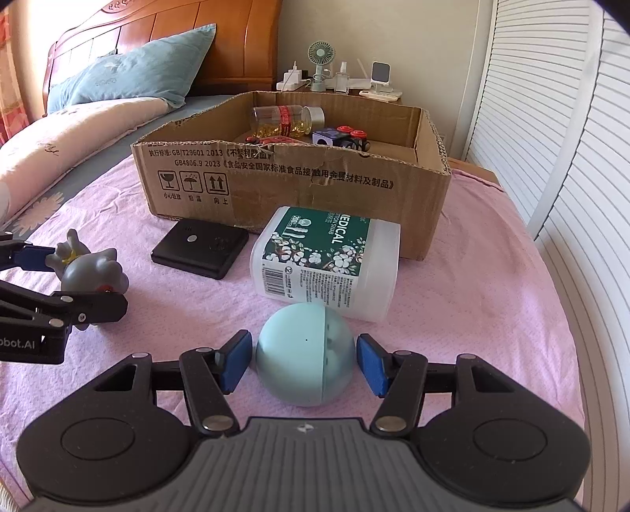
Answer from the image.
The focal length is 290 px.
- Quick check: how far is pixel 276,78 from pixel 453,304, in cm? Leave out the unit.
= 118.6
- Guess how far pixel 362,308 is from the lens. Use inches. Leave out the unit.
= 6.4
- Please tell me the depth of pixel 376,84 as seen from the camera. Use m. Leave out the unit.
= 0.904
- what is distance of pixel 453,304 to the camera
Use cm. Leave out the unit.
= 19.2
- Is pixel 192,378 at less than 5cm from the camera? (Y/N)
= N
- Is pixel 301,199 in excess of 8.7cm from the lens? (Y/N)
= Y
